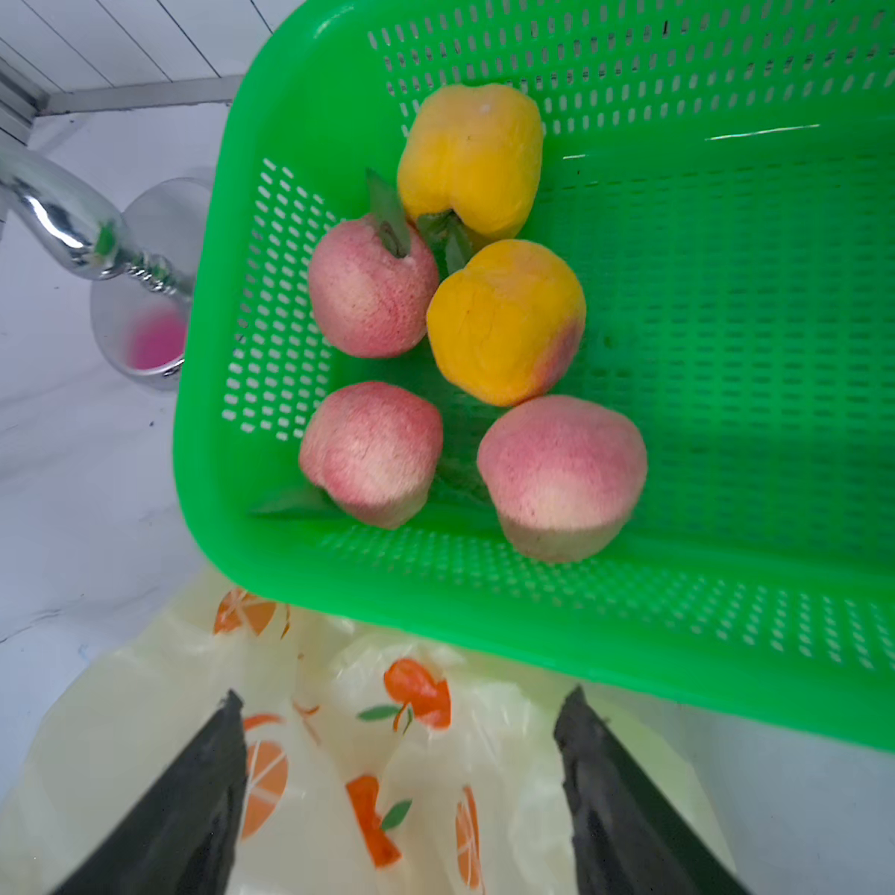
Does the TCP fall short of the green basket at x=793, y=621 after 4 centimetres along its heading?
Yep.
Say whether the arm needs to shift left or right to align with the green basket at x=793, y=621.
right
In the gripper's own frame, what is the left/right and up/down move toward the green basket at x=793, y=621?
Right by 13.4 centimetres / down by 4.1 centimetres.
